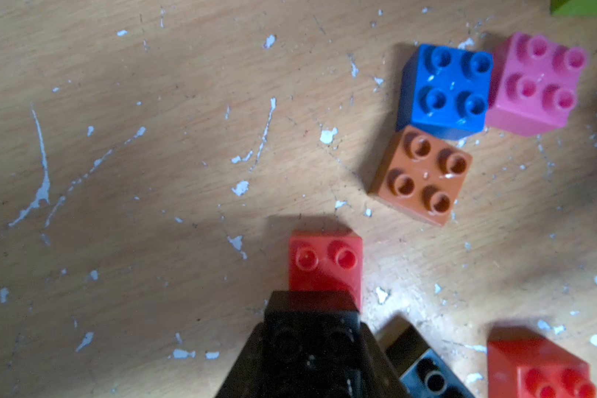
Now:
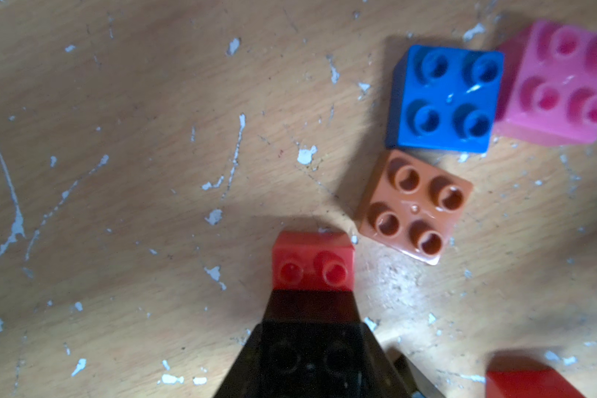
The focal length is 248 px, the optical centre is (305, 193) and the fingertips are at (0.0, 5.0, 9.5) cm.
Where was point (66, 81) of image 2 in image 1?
[113, 60]
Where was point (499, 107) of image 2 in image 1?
[491, 96]
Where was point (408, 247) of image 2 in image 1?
[421, 210]
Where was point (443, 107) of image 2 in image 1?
[447, 92]
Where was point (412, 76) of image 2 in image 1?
[422, 66]
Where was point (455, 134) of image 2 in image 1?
[457, 114]
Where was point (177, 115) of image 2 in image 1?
[214, 95]
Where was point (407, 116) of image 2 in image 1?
[419, 97]
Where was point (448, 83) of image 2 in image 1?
[451, 72]
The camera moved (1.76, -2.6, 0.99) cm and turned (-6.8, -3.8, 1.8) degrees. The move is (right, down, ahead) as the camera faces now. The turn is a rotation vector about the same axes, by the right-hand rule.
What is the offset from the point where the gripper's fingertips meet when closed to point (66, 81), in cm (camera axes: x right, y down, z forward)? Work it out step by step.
Match in image 1: (113, 60)
Lens distortion: small
Without the rotation = (113, 60) rotated by (6.8, 3.8, -1.8) degrees = (121, 34)
Shift in x = 121 − 66 = 55 px
Pixels from centre = 121 − 305 = -184 px
Depth = (focal length × move right − pixels from centre × move ahead) / shift = (248 × 1.76 − (-184) × 0.99) / 55 = (436.48 − (-182.16)) / 55 = 618.64 / 55 = 11.2 cm
Right of the camera ≈ -10.9 cm
Down from the camera ≈ -4.8 cm
From the fingertips = (right, down, depth) − fingertips = (-10.9, -4.8, 11.2) − (0.0, 5.0, 9.5) = (-10.9, -9.8, 1.7) cm
Between the fingers? no
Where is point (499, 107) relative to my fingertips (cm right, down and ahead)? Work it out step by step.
Match in image 1: (491, 96)
Lens distortion: small
Without the rotation = (491, 96) rotated by (6.8, 3.8, -1.8) degrees = (527, 47)
Shift in y = 47 − 107 = -60 px
Pixels from centre = 47 − 193 = -146 px
Depth = (focal length × move down − pixels from centre × move ahead) / shift = (248 × (-2.6) − (-146) × 0.99) / (-60) = (-644.8 − (-144.54)) / (-60) = -500.26 / (-60) = 8.3 cm
Right of the camera ≈ 6.5 cm
Down from the camera ≈ -2.7 cm
From the fingertips = (right, down, depth) − fingertips = (6.5, -2.7, 8.3) − (0.0, 5.0, 9.5) = (6.5, -7.7, -1.2) cm
Between the fingers? no
